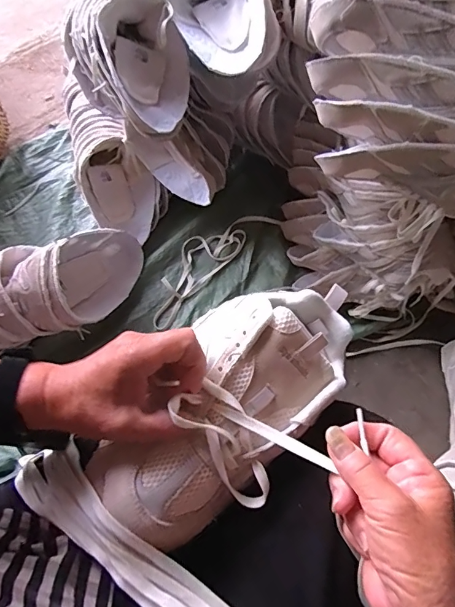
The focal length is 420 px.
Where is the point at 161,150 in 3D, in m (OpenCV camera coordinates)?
(-0.141, -0.325, 0.874)

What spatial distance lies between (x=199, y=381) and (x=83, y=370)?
87 millimetres

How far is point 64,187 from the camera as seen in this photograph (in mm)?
968

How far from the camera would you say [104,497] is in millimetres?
314

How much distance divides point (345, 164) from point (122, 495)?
0.449 meters

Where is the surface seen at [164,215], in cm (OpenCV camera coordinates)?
(-14.2, -19.6, 92.7)

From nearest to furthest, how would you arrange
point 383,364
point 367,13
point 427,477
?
point 427,477 < point 367,13 < point 383,364

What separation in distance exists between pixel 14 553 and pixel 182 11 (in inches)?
30.16

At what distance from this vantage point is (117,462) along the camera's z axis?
0.327 m

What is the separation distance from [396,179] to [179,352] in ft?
1.298

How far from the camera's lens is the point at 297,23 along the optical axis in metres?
0.631

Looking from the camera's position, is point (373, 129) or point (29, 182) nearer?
point (373, 129)

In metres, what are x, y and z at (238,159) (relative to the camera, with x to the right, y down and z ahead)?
(0.027, -0.357, 1.019)

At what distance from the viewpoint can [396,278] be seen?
2.112 feet

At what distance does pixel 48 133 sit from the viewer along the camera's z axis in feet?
3.515

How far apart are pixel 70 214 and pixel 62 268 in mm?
201

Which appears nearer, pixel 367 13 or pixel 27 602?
pixel 27 602

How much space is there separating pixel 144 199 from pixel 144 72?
0.279 meters

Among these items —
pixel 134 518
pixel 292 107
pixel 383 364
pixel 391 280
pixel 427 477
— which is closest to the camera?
pixel 427 477

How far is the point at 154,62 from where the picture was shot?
67.2cm

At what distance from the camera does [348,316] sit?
2.654 feet

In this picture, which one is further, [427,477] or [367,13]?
[367,13]

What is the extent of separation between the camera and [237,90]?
0.716 m
